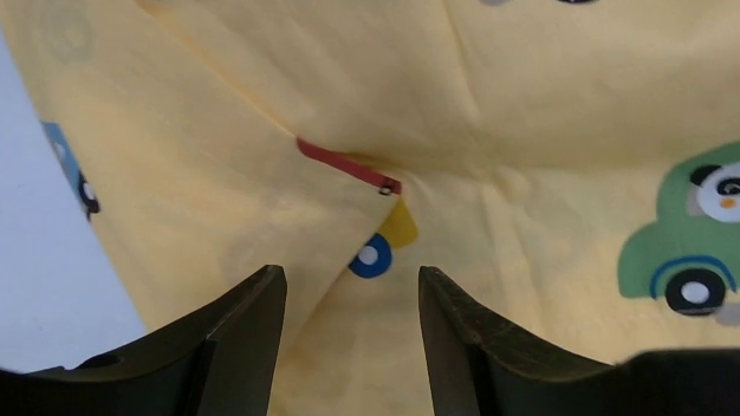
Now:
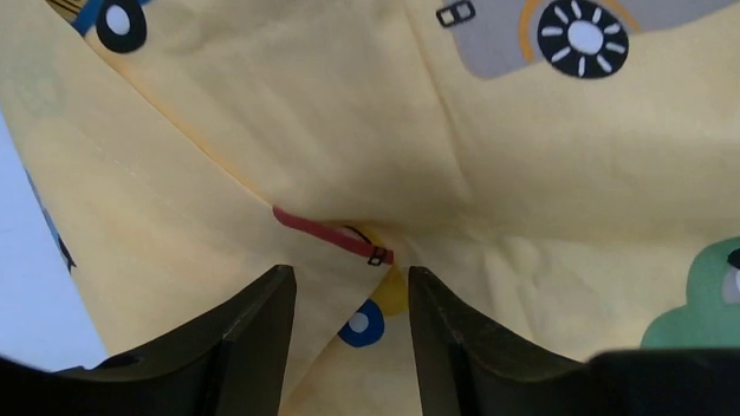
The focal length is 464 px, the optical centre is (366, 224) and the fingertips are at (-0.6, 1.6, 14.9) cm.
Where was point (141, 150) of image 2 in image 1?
[165, 92]
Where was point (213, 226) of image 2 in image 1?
[234, 164]
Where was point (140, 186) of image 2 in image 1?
[163, 128]
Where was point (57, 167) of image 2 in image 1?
[81, 111]
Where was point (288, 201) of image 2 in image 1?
[311, 130]
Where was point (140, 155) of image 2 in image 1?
[164, 97]
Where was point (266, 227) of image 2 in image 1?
[286, 162]
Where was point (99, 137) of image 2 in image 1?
[123, 81]
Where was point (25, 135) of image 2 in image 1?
[51, 82]
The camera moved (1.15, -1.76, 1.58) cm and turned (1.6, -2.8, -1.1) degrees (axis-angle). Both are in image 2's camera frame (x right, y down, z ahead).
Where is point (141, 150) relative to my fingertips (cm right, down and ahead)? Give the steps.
Same point in image 1: (165, 92)
Lens distortion: small
Without the rotation = (165, 92) rotated by (-1.6, 2.8, 1.1) degrees = (195, 105)
Disparity in x = 195 - 141 = 54 px
Pixels from centre = 195 - 366 = -171 px
Depth = (focal length * move right - pixels from centre * move ahead) / disparity = (464 * 1.15 - (-171) * 1.58) / 54 = (533.6 - (-270.18)) / 54 = 803.78 / 54 = 14.9 cm
Right of the camera = (x - centre x) * depth / focal length = (141 - 366) * 14.9 / 464 = -7.2 cm
Down from the camera = (y - centre y) * depth / focal length = (150 - 224) * 14.9 / 464 = -2.4 cm
Offset = (right, down, depth) - fingertips = (-7.2, -2.4, 14.9) - (-0.6, 1.6, 14.9) = (-6.6, -4.0, 0.0) cm
Between the fingers? no
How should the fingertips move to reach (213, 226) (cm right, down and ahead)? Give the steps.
Same point in image 1: (234, 164)
Lens distortion: small
Without the rotation = (234, 164) rotated by (-1.6, 2.8, 1.1) degrees = (260, 176)
Disparity in y = 176 - 226 = -50 px
Pixels from centre = 176 - 224 = -48 px
Depth = (focal length * move down - pixels from centre * move ahead) / disparity = (464 * (-1.76) - (-48) * 1.58) / (-50) = (-816.64 - (-75.84)) / (-50) = -740.8 / (-50) = 14.8 cm
Right of the camera = (x - centre x) * depth / focal length = (213 - 366) * 14.8 / 464 = -4.9 cm
Down from the camera = (y - centre y) * depth / focal length = (226 - 224) * 14.8 / 464 = 0.1 cm
Offset = (right, down, depth) - fingertips = (-4.9, 0.1, 14.8) - (-0.6, 1.6, 14.9) = (-4.3, -1.5, -0.1) cm
Between the fingers? maybe
